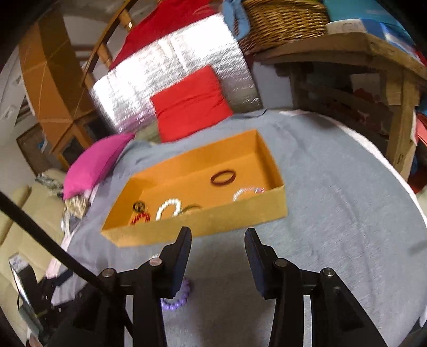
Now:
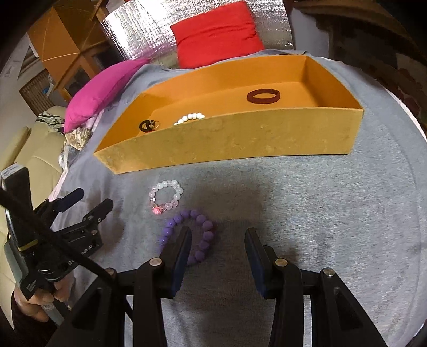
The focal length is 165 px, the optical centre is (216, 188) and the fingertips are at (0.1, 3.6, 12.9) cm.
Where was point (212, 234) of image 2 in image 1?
[189, 287]
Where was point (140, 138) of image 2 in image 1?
[136, 226]
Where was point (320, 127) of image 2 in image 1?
[253, 208]
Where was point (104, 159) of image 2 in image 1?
[108, 236]
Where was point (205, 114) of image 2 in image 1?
[181, 200]
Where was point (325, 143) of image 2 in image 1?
[262, 215]
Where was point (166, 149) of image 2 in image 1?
[155, 233]
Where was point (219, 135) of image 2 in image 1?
[192, 222]
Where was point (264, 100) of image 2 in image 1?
[223, 182]
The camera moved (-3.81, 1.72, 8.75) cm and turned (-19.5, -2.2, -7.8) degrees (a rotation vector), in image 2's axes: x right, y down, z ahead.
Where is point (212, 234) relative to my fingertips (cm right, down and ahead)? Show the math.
In image 1: (189, 287)
Lens distortion: too large to triangulate
Depth ≈ 14.0 cm
Right of the camera = (x - centre x) * depth / focal length = (212 - 216) * 14.0 / 165 = -0.3 cm
Down from the camera = (y - centre y) * depth / focal length = (234 - 188) * 14.0 / 165 = 3.9 cm
From the fingertips = (right, down, depth) - fingertips = (-0.3, 3.9, 14.0) - (0.1, 3.6, 12.9) = (-0.4, 0.3, 1.1) cm
If I closed now, would that point be between the fingertips? maybe
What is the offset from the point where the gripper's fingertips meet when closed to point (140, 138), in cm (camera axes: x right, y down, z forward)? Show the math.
In image 1: (136, 226)
Lens distortion: too large to triangulate
Depth ≈ 17.4 cm
Right of the camera ≈ -9.0 cm
Down from the camera ≈ -5.9 cm
From the fingertips = (right, down, depth) - fingertips = (-9.0, -5.9, 17.4) - (0.1, 3.6, 12.9) = (-9.1, -9.5, 4.5) cm
If I closed now, would that point be between the fingertips? no
